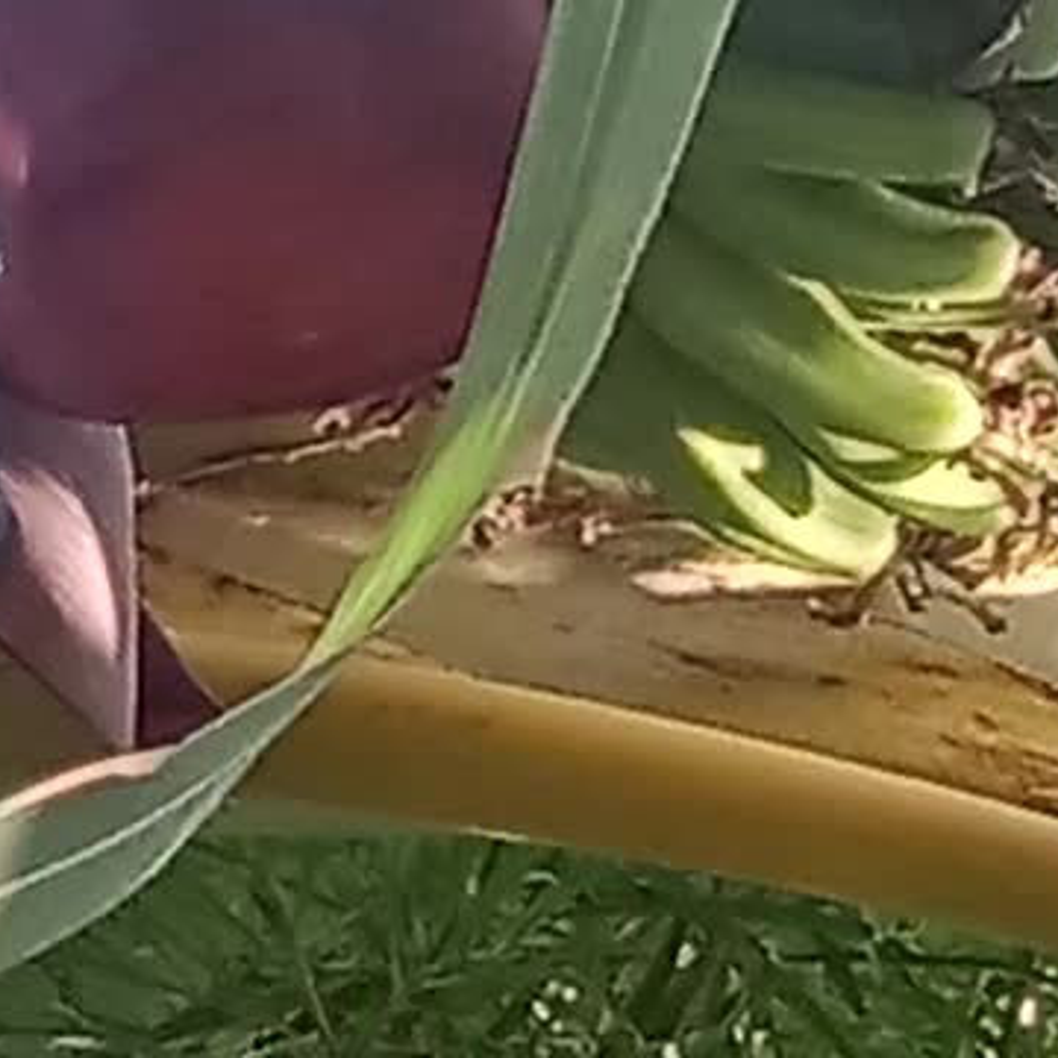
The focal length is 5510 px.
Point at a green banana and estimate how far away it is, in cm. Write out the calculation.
Pixel: (794, 348)
Edge pixels: (642, 263), (971, 442)
Apparent size = √((971 - 642)² + (442 - 263)²) = 375 px
Physical size ≈ 10.7 cm
Distance = focal length · physical size / apparent size = 5510 · 10.7 / 375 = 157.2 cm
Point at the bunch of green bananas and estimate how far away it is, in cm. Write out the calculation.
Pixel: (839, 336)
Edge pixels: (715, 83), (974, 548)
Apparent size = √((974 - 715)² + (548 - 83)²) = 532 px
Physical size ≈ 15.3 cm
Distance = focal length · physical size / apparent size = 5510 · 15.3 / 532 = 158.5 cm
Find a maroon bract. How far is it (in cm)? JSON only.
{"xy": [16, 595], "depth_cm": 146.0}
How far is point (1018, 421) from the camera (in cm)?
163.6
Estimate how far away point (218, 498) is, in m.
1.605
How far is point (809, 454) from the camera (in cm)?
162.0
